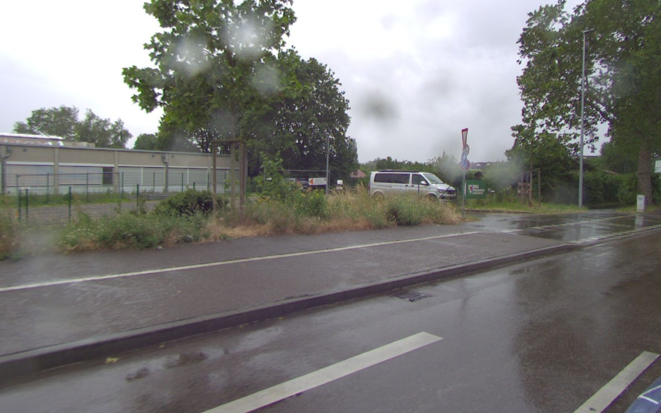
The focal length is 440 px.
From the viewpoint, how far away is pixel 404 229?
38.1 ft

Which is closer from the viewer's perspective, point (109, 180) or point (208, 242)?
point (208, 242)

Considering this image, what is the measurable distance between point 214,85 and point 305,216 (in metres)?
3.80

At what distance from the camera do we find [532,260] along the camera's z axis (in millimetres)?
9088

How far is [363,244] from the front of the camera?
8982 millimetres

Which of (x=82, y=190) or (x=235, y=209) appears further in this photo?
(x=82, y=190)

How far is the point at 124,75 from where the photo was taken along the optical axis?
30.7 feet

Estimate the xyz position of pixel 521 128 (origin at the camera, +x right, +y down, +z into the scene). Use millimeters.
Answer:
(10266, -4109, 24111)

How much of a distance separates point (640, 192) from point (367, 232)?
2932 cm

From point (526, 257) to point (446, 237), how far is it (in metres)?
1.90

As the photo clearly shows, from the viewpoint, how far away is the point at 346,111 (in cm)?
4925

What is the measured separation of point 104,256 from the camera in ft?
22.3

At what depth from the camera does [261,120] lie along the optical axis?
43.8 meters

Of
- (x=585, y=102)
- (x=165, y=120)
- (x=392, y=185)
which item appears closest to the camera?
(x=165, y=120)

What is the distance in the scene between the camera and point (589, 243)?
38.5ft

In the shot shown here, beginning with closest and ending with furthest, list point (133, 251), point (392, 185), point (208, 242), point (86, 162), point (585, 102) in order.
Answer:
1. point (133, 251)
2. point (208, 242)
3. point (392, 185)
4. point (585, 102)
5. point (86, 162)

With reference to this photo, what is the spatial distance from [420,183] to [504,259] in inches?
616

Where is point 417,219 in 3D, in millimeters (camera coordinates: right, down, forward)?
(2507, 354, 12987)

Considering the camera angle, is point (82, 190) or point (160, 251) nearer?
point (160, 251)

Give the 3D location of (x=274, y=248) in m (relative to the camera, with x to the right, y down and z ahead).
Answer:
(-1.04, 0.74, 8.03)

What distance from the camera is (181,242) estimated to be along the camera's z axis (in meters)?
8.08

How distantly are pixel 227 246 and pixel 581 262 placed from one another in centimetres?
679

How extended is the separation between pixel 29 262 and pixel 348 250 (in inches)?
206
